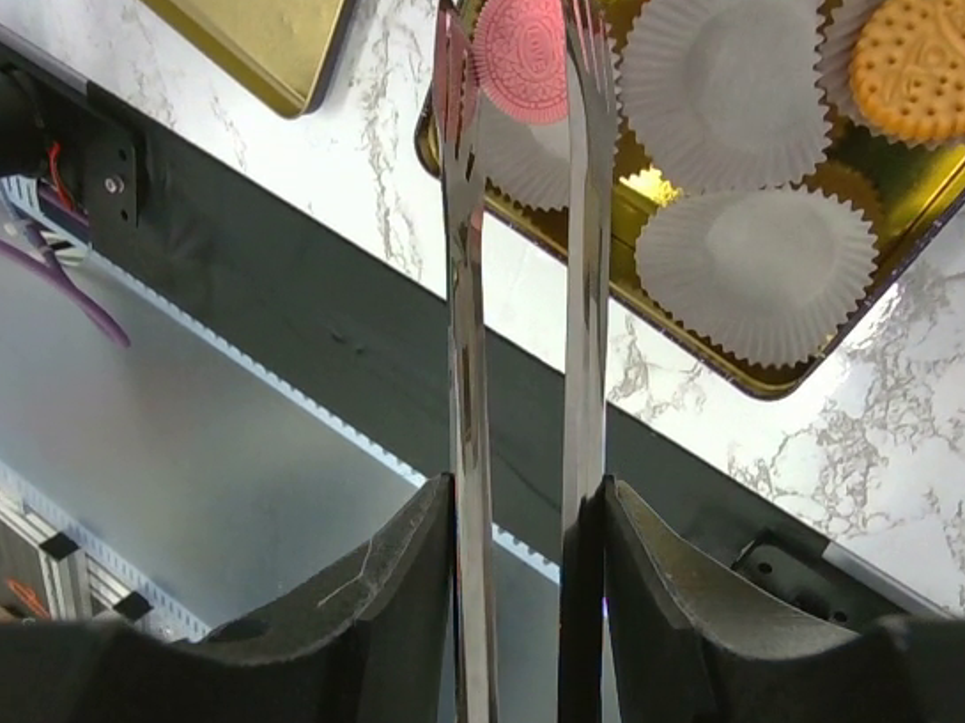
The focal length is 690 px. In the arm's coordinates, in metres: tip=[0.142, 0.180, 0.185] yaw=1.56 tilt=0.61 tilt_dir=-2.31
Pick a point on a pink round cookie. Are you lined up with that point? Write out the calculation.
Pink round cookie: pixel (521, 34)
Going straight down, the gripper lands at: (525, 497)
Gap right in the picture ≈ -0.054 m
Gap up in the picture ≈ 0.090 m
Picture right, in the arm's axes = (cos(yaw), sin(yaw)) = (cos(1.56), sin(1.56)) = (0.011, 1.000)
Picture up, in the arm's axes = (-sin(yaw), cos(yaw)) = (-1.000, 0.011)
Move = gap right × picture right + gap up × picture up = -0.054 × (0.011, 1.000) + 0.090 × (-1.000, 0.011) = (-0.091, -0.053) m
New position = tip + move = (0.142, 0.180) + (-0.091, -0.053) = (0.051, 0.127) m
Length of the move = √((-0.091)² + (-0.053)²) = 0.105 m
Lined up (within 0.02 m)? 0.105 ≥ 0.02, so no
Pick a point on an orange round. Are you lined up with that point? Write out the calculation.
Orange round: pixel (946, 54)
Going straight down, the gripper lands at: (525, 497)
Gap right in the picture ≈ 0.063 m
Gap up in the picture ≈ 0.085 m
Picture right, in the arm's axes = (cos(yaw), sin(yaw)) = (cos(1.56), sin(1.56)) = (0.011, 1.000)
Picture up, in the arm's axes = (-sin(yaw), cos(yaw)) = (-1.000, 0.011)
Move = gap right × picture right + gap up × picture up = 0.063 × (0.011, 1.000) + 0.085 × (-1.000, 0.011) = (-0.084, 0.064) m
New position = tip + move = (0.142, 0.180) + (-0.084, 0.064) = (0.058, 0.244) m
Length of the move = √((-0.084)² + 0.064²) = 0.106 m
Lined up (within 0.02 m)? 0.106 ≥ 0.02, so no
